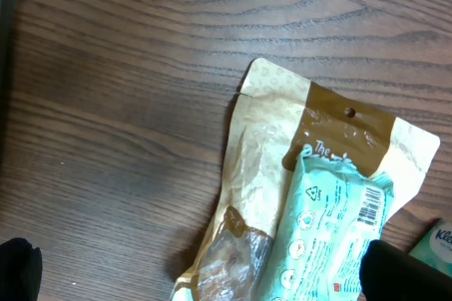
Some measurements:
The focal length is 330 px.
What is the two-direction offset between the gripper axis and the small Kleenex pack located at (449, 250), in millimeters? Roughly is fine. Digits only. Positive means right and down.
[188, 100]

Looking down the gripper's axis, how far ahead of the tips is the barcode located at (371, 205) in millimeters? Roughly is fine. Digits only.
102

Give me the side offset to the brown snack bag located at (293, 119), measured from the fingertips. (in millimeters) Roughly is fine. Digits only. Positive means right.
69

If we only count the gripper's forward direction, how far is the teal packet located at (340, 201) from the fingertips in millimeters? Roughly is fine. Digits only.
97

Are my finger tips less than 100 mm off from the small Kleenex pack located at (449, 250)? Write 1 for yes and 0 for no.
0

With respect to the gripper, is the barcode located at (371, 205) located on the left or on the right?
right

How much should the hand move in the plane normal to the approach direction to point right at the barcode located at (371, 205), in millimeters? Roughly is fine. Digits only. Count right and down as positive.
[120, 59]

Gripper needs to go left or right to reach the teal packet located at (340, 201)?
right

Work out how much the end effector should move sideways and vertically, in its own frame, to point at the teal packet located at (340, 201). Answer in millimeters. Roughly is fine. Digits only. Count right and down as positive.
[96, 52]

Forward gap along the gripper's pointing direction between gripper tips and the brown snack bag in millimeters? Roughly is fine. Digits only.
129

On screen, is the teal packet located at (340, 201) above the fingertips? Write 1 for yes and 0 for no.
1

